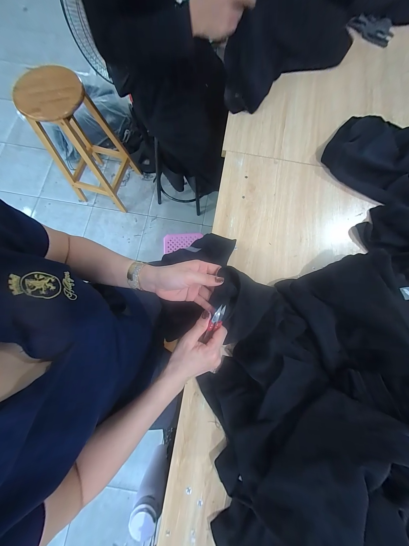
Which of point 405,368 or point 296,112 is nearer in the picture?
point 405,368

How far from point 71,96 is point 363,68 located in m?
1.08

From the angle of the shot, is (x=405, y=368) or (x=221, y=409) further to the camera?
(x=221, y=409)

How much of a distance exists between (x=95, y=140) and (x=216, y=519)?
5.874 ft

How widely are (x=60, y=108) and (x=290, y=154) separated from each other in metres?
0.92

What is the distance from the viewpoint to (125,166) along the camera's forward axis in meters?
1.29

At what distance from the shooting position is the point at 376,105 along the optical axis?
2.018 feet

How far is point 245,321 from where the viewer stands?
0.40 m

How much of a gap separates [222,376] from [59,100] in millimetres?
1178

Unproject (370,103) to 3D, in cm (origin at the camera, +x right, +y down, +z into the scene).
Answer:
(52.7, -53.7, 61.2)

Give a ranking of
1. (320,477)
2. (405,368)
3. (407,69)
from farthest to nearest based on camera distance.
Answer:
(407,69) → (405,368) → (320,477)

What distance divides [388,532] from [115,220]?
1.55 metres

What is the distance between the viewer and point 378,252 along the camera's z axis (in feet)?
1.30

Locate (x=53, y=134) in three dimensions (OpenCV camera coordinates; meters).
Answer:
(-0.957, -0.877, 1.224)

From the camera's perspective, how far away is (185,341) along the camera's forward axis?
12.00 inches

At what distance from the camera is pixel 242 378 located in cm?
42.3

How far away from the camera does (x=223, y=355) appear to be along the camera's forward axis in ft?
1.52

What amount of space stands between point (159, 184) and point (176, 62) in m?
0.70

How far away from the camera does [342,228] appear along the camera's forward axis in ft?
1.75

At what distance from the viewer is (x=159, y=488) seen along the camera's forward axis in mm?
519

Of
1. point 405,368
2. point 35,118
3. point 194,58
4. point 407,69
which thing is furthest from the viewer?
point 35,118

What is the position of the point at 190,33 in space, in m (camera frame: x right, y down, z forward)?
(-0.035, -0.608, 0.491)

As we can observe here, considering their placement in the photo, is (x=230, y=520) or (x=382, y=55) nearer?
(x=230, y=520)
